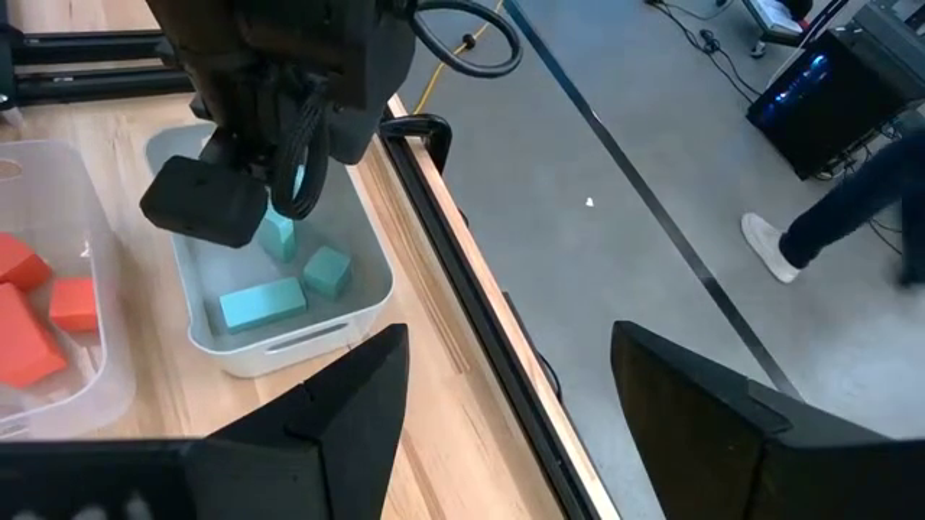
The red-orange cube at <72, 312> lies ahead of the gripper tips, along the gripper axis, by 19 centimeters.
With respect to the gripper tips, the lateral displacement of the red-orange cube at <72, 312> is 29 centimeters left.
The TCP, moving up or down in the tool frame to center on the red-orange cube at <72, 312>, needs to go 9 centimeters down.
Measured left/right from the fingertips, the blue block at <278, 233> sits 17 centimeters left.
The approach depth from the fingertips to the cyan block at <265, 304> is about 24 centimeters.
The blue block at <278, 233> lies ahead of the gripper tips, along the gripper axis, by 26 centimeters.
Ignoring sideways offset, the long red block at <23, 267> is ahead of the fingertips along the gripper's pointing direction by 21 centimeters.
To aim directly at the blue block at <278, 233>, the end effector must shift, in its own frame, down.
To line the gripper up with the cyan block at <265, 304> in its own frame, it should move 18 centimeters left and 11 centimeters down.
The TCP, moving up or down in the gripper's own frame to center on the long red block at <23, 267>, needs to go 6 centimeters down.
